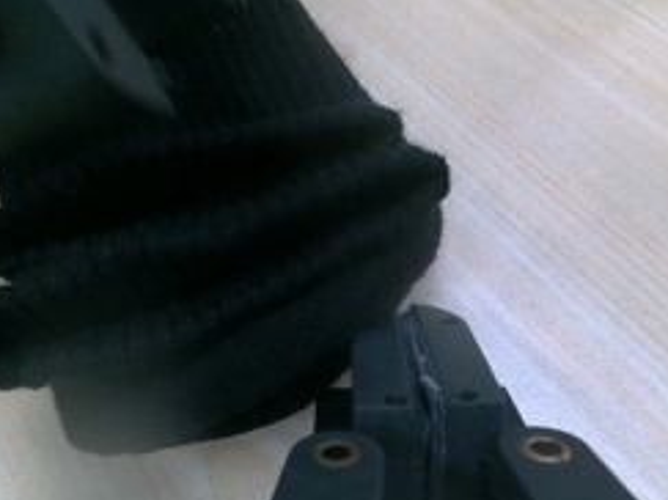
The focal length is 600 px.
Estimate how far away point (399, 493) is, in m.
0.074
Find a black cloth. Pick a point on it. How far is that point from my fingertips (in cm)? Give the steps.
Where the fingertips would meet: at (397, 366), depth ≈ 11.2 cm
Black cloth: at (213, 240), depth ≈ 9.2 cm
Forward = object depth - fingertip depth = 9.2 - 11.2 = -2.0 cm
Right of the fingertips ≈ -3.0 cm
Down from the fingertips ≈ -2.1 cm
Distance = sqrt(forward^2 + right^2 + down^2) = sqrt((-2.0)^2 + (-3.0)^2 + (-2.1)^2) = 4.2 cm
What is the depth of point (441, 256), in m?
0.126
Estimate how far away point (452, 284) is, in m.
0.123
